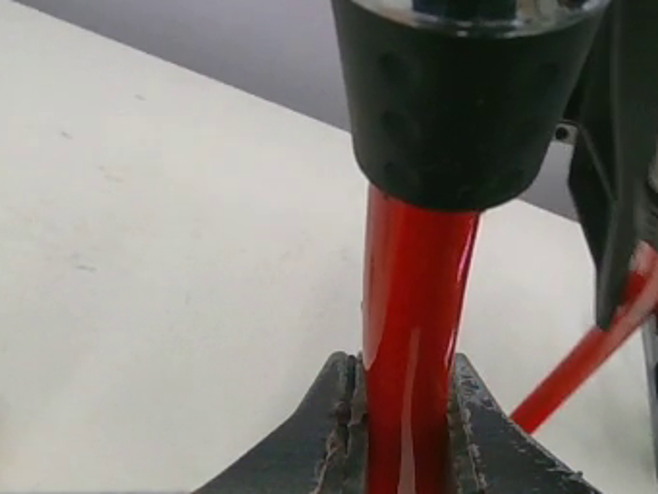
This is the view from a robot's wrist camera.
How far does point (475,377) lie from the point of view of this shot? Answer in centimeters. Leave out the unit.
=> 12.4
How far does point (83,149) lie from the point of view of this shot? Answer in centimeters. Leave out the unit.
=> 60.7
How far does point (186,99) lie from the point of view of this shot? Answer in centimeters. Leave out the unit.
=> 70.2
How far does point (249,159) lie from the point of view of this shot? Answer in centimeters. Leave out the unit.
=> 65.8
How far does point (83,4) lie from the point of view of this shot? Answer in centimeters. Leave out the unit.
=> 78.9
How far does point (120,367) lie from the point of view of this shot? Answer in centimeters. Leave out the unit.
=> 45.9
